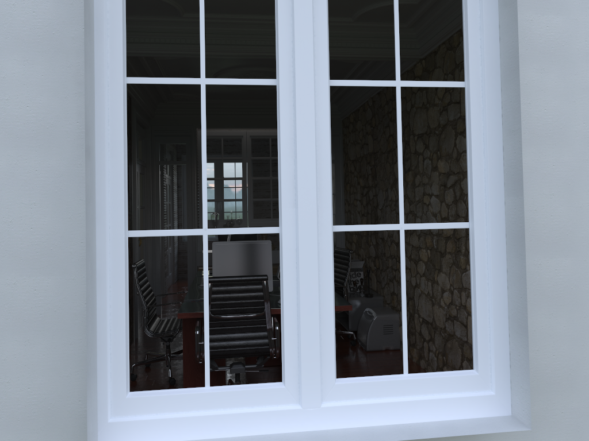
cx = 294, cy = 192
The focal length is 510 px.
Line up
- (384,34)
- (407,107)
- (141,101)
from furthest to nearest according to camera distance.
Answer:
1. (141,101)
2. (407,107)
3. (384,34)

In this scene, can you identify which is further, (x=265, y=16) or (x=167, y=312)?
(x=167, y=312)

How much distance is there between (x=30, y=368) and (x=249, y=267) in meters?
2.38

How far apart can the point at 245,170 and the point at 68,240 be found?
19.4 feet

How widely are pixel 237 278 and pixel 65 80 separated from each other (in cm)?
193

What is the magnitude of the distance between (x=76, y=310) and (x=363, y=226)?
3.61 feet

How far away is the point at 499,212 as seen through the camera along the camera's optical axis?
194 cm

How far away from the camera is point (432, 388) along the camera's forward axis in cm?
190

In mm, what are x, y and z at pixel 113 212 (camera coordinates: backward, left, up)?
(-1772, 629, -72)

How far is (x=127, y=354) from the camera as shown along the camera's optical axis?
1.77 m

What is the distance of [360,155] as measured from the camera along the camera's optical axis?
6.69 meters

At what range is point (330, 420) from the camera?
6.01 feet

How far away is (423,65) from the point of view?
14.7 feet

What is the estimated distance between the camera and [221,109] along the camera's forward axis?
7.32 metres

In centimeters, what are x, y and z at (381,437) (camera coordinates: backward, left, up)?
(-176, -30, -85)

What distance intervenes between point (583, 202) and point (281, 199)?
4.23 ft

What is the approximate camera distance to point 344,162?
7576mm

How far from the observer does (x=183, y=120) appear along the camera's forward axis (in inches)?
289

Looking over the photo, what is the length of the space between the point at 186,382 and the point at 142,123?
12.3ft

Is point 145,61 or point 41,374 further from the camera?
point 145,61

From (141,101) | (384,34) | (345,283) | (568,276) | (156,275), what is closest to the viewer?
(568,276)

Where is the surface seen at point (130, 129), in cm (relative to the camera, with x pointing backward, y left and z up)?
(-577, 186, 71)

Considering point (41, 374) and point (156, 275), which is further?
point (156, 275)
